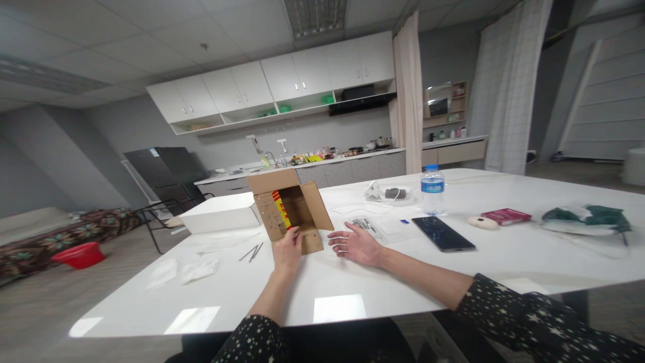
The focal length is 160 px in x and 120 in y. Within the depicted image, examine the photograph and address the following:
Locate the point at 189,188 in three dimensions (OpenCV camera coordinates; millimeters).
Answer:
(-2381, 98, 2835)

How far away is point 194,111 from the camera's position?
224.8 centimetres

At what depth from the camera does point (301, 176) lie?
7.941 ft

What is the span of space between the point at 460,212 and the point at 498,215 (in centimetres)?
8.8

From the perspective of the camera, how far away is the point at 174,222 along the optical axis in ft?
5.709

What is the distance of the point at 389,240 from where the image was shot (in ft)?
1.522

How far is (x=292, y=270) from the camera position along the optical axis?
0.366 metres

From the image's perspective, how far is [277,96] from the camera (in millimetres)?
2142

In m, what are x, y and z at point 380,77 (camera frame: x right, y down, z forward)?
(0.711, -1.728, 1.930)

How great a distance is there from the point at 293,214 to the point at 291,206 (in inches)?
1.80

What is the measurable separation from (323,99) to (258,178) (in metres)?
2.317

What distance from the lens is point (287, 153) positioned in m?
2.772

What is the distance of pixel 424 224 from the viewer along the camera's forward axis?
23.39 inches

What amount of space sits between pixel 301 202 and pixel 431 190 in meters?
0.470

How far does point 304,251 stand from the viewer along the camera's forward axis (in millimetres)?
471

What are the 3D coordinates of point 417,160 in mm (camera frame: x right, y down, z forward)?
(1255, -408, 2083)

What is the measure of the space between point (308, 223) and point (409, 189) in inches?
18.56

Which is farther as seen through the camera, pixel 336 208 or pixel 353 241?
pixel 336 208

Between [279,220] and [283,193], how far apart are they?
17.7 centimetres
